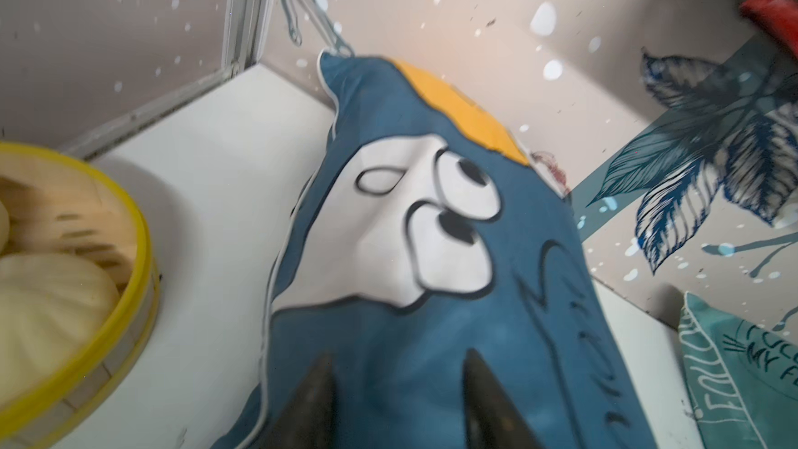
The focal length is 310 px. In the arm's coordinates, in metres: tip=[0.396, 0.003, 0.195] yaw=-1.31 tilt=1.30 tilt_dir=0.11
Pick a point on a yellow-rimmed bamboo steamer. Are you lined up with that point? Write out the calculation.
Yellow-rimmed bamboo steamer: pixel (71, 211)
Going straight down, the gripper lands at: (270, 447)
Offset right in the picture ~ -0.172 m
Offset up in the picture ~ 0.110 m
Picture right, in the arm's axes = (cos(yaw), sin(yaw)) = (cos(-1.31), sin(-1.31)) = (0.258, -0.966)
Picture up, in the arm's axes = (-sin(yaw), cos(yaw)) = (0.966, 0.258)
Move = offset right * picture right + offset up * picture up = -0.172 * (0.258, -0.966) + 0.110 * (0.966, 0.258) = (0.062, 0.195) m
Target = tip + move = (0.396, 0.003) + (0.062, 0.195) = (0.458, 0.198) m
Distance to move = sqrt(0.062**2 + 0.195**2) = 0.205 m
Lined up (within 0.02 m)? 0.205 >= 0.02, so no
